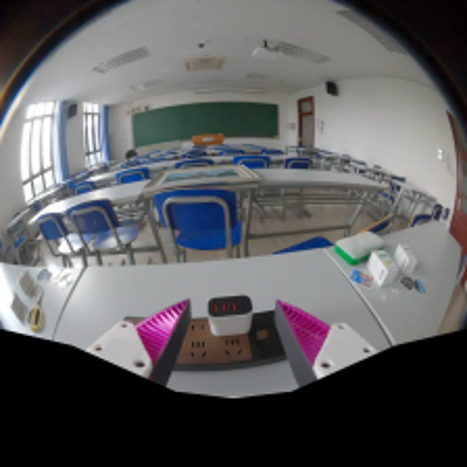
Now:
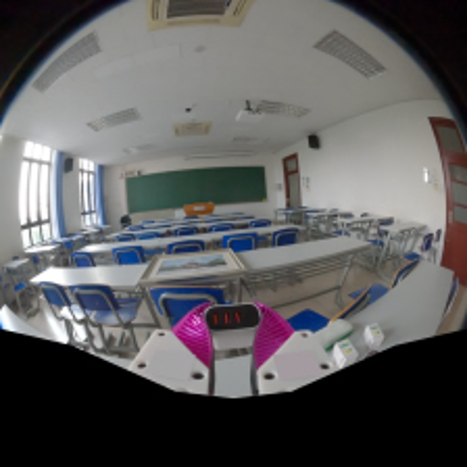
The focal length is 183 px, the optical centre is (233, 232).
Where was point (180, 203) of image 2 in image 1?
[188, 135]
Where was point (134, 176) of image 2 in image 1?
[141, 111]
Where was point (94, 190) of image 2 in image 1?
[99, 130]
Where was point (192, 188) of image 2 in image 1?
[201, 120]
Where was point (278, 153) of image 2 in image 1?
[293, 94]
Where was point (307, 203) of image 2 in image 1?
[320, 145]
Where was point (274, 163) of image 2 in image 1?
[288, 103]
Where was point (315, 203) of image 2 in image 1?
[328, 146]
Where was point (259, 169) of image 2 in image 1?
[272, 107]
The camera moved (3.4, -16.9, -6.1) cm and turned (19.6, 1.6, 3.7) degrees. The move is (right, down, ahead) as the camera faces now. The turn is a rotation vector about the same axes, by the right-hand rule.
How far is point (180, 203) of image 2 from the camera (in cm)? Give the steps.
Same point in image 1: (188, 135)
Lens distortion: too large to triangulate
Depth by eye ≈ 664.3 cm
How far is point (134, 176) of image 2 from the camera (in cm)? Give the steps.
Same point in image 1: (141, 111)
Lens distortion: too large to triangulate
Depth by eye ≈ 608.1 cm
